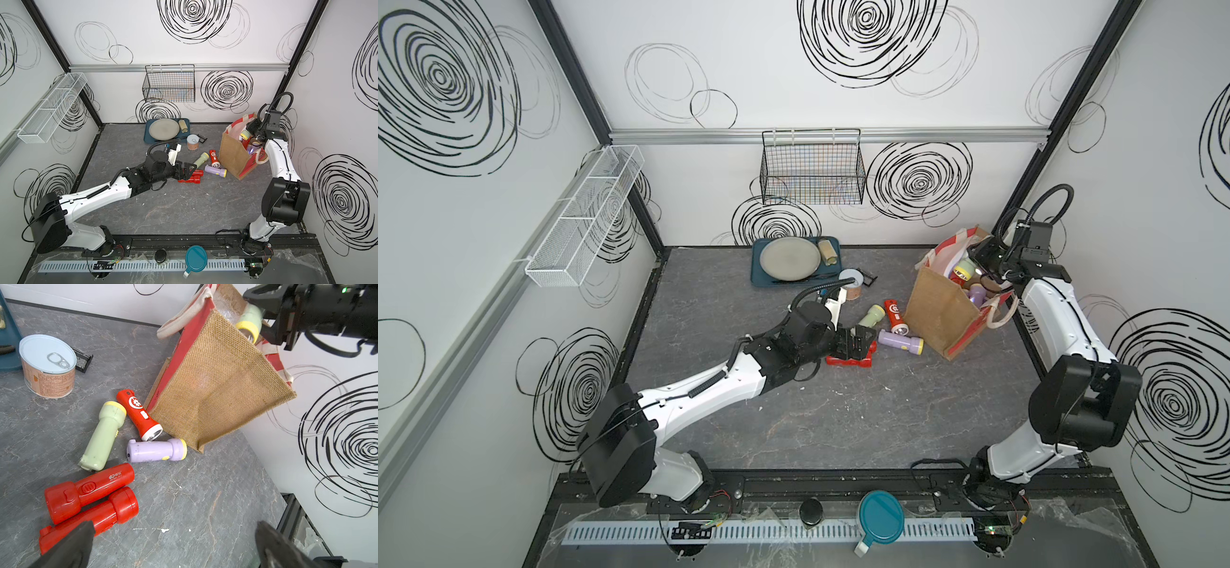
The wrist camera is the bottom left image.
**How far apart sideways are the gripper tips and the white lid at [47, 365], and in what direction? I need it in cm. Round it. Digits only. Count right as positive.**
-20

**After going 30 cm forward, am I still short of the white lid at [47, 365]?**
no

